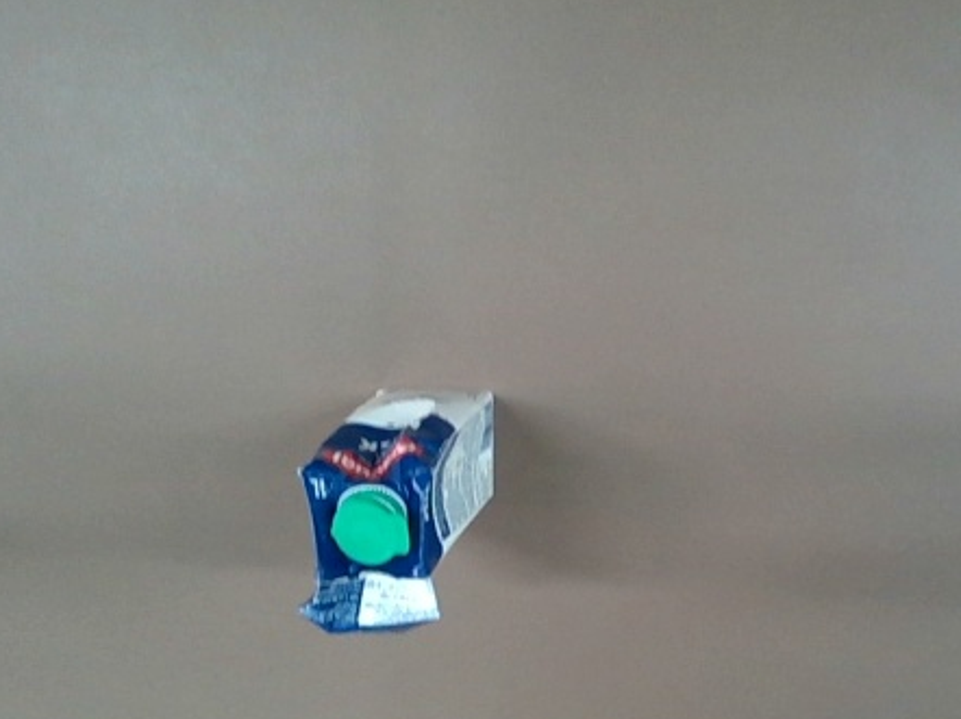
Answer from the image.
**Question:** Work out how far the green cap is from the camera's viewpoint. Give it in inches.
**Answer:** 14.2

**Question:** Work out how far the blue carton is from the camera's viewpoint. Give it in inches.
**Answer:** 14.7

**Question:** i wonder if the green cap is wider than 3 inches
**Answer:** no

